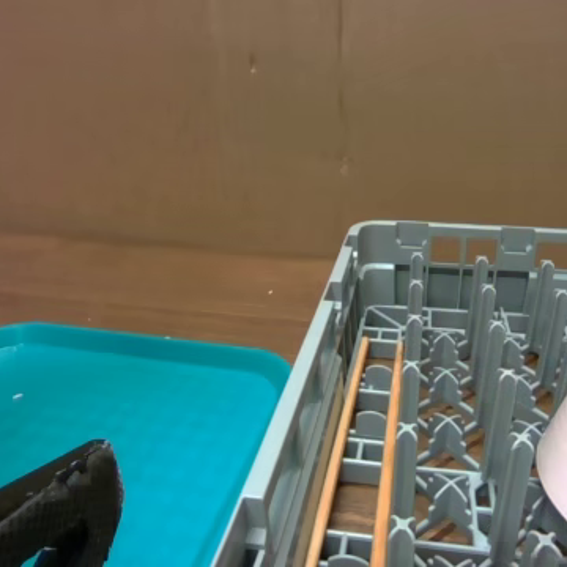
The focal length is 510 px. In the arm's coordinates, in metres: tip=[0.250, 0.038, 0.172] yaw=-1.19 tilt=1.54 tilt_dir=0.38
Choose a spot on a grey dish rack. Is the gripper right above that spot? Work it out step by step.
Grey dish rack: at (514, 304)
Spot straight below the gripper: below the image
Offset right in the image ≈ 0.146 m
Offset up in the image ≈ 0.355 m
Image right, in the arm's axes = (cos(yaw), sin(yaw)) = (cos(-1.19), sin(-1.19)) = (0.372, -0.928)
Image up, in the arm's axes = (-sin(yaw), cos(yaw)) = (0.928, 0.372)
Move = offset right × image right + offset up × image up = 0.146 × (0.372, -0.928) + 0.355 × (0.928, 0.372) = (0.384, -0.003) m
New position = tip + move = (0.250, 0.038) + (0.384, -0.003) = (0.634, 0.035) m
Length of the move = √(0.384² + (-0.003)²) = 0.384 m
Lined up (within 0.02 m)? 0.384 ≥ 0.02, so no
